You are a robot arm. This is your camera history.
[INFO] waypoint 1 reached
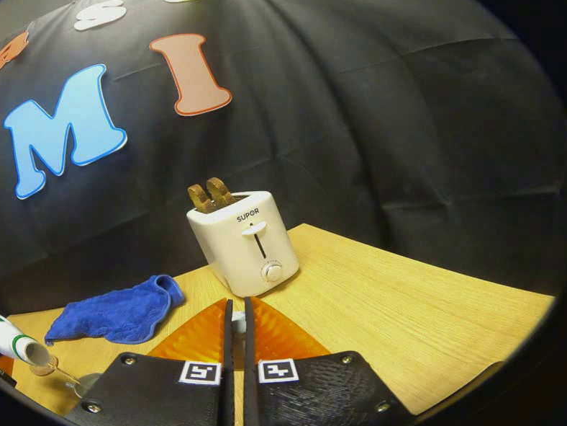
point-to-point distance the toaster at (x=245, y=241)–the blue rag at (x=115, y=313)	0.297 meters.
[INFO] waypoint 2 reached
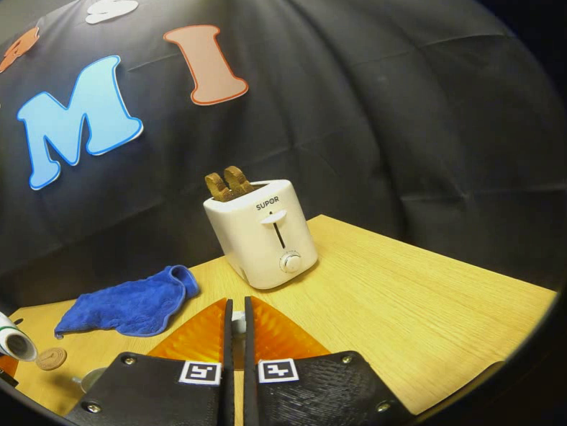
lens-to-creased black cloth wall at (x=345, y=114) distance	0.501 meters.
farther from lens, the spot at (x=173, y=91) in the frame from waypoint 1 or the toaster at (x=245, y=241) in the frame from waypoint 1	The spot at (x=173, y=91) in the frame from waypoint 1.
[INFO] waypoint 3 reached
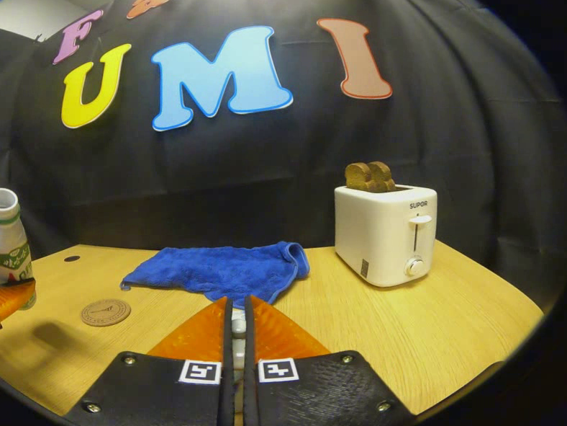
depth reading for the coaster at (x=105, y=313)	0.238 meters.
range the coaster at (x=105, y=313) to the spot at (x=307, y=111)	0.602 meters.
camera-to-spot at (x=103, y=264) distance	0.439 meters.
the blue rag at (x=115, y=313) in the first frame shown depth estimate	0.298 meters.
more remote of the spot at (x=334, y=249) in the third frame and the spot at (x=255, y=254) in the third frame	The spot at (x=334, y=249) in the third frame.
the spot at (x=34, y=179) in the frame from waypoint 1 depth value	0.285 meters.
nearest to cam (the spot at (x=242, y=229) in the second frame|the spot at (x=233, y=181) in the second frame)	The spot at (x=242, y=229) in the second frame.
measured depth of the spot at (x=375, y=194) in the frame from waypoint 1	0.505 meters.
